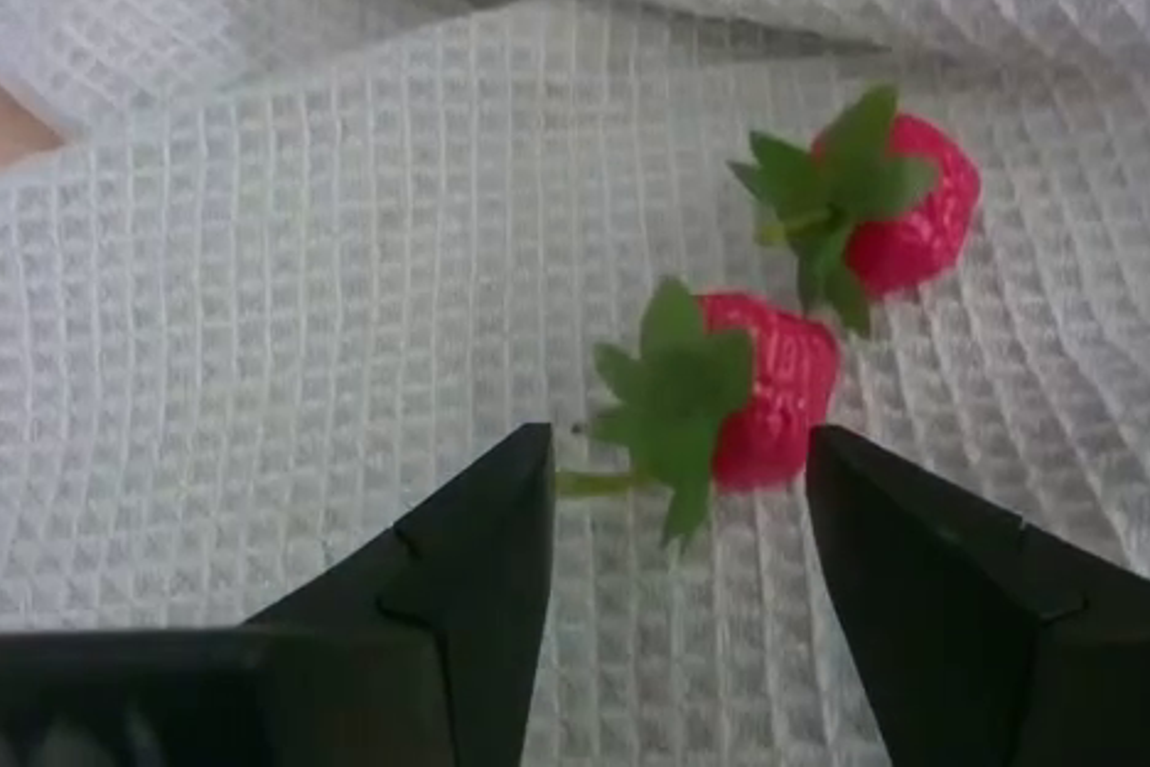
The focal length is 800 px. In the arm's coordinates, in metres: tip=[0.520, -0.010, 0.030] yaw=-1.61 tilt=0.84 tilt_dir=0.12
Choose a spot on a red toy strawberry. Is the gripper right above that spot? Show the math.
Red toy strawberry: at (871, 197)
Spot straight below the gripper: (706, 476)
Gap right in the picture ~ 0.029 m
Gap up in the picture ~ 0.044 m
Picture right, in the arm's axes = (cos(yaw), sin(yaw)) = (cos(-1.61), sin(-1.61)) = (-0.039, -0.999)
Picture up, in the arm's axes = (-sin(yaw), cos(yaw)) = (0.999, -0.039)
Move = gap right * picture right + gap up * picture up = 0.029 * (-0.039, -0.999) + 0.044 * (0.999, -0.039) = (0.043, -0.031) m
New position = tip + move = (0.520, -0.010) + (0.043, -0.031) = (0.563, -0.041) m
Distance to move = sqrt(0.043**2 + (-0.031)**2) = 0.053 m
Lined up (within 0.02 m)? 0.053 >= 0.02, so no
